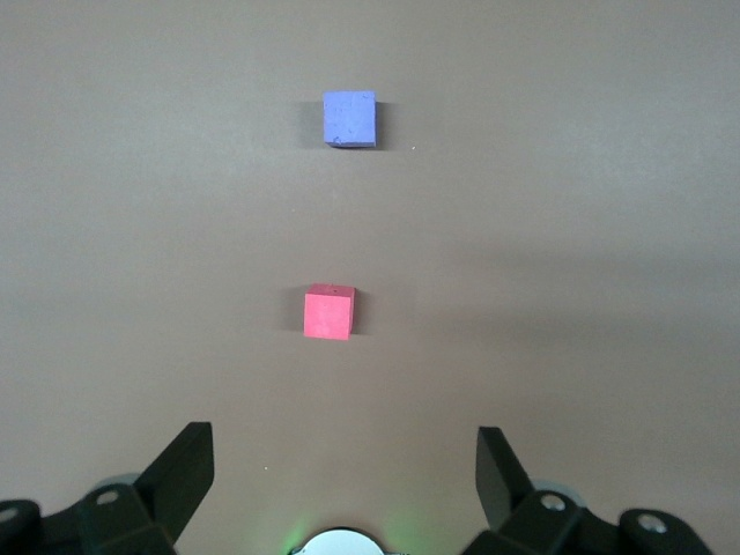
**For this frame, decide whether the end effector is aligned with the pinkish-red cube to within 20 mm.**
no

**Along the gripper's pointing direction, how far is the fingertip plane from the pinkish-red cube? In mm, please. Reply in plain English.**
Around 419 mm forward.

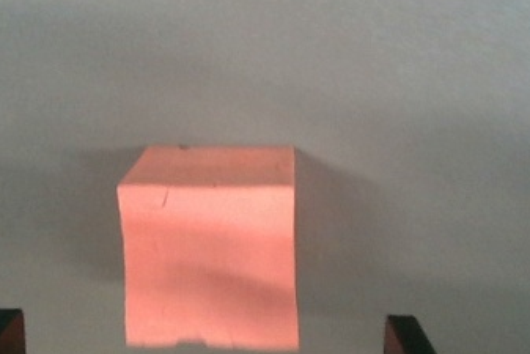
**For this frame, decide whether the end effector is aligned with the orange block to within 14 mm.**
no

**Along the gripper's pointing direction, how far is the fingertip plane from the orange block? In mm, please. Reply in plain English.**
Around 43 mm forward.

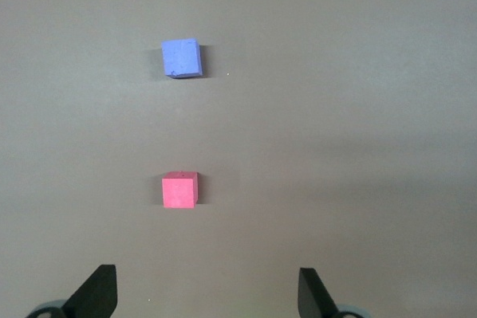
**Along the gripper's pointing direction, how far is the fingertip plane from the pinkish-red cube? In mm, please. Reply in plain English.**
Around 428 mm forward.

